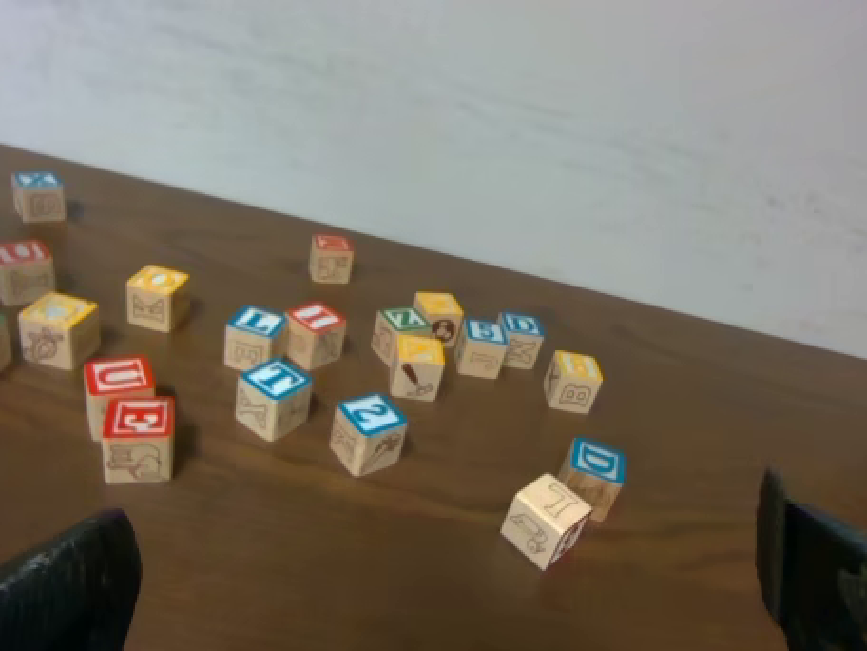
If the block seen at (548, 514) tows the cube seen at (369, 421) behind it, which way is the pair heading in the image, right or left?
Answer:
right
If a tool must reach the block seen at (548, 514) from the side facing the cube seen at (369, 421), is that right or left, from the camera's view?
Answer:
left
